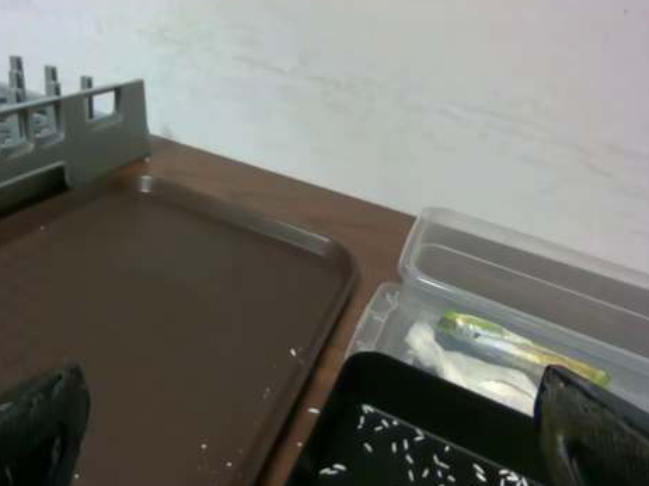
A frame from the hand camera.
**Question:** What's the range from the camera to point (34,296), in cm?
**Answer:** Approximately 33.4 cm.

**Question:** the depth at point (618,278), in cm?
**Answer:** About 37.4 cm.

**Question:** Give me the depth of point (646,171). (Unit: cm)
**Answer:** Estimated at 52.6 cm.

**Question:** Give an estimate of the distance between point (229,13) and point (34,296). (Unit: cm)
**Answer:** About 42.4 cm, straight-line.

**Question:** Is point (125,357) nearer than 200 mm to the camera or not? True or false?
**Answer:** false

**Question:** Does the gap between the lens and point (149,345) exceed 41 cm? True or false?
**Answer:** false

